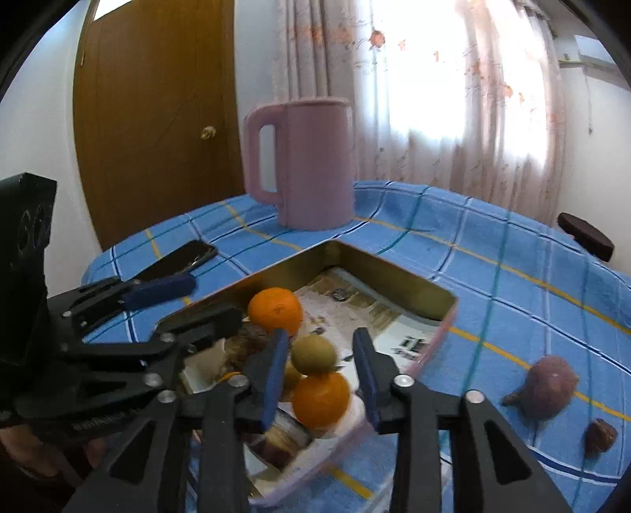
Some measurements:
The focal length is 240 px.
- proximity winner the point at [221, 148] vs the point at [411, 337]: The point at [411, 337].
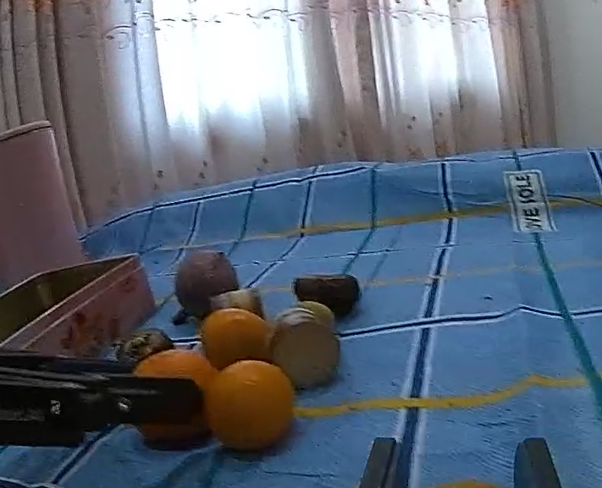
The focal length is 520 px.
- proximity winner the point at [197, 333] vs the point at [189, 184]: The point at [197, 333].
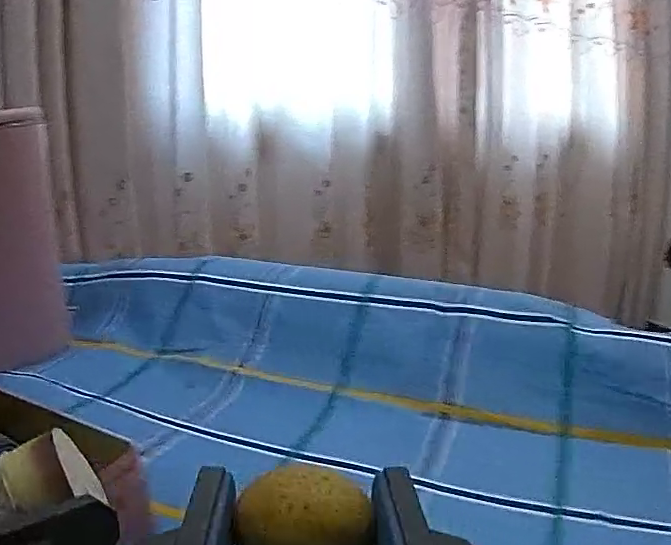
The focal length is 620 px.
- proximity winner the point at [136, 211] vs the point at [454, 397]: The point at [454, 397].
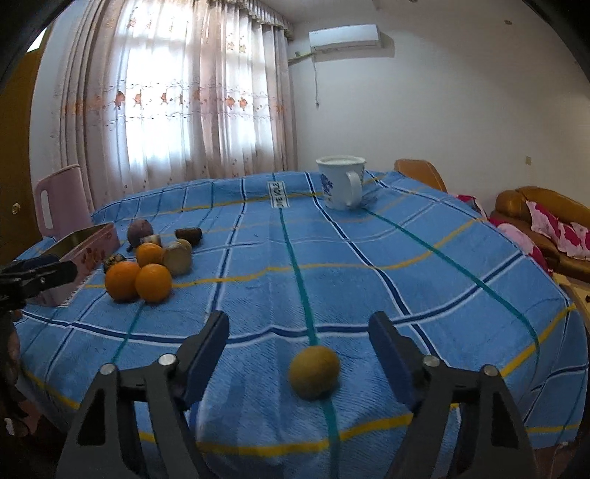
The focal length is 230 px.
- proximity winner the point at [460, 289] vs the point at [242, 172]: The point at [460, 289].
